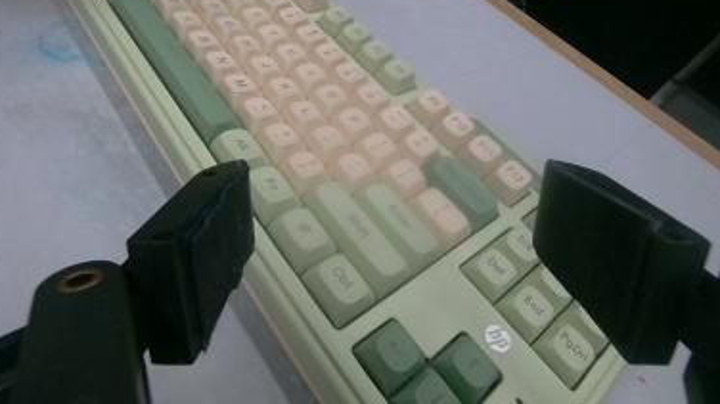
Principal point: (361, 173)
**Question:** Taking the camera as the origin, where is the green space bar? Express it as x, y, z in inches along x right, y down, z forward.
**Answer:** (-3.0, -1.5, 7.4)

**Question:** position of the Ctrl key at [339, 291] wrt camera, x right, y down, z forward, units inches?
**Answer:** (-0.3, 1.6, 5.6)

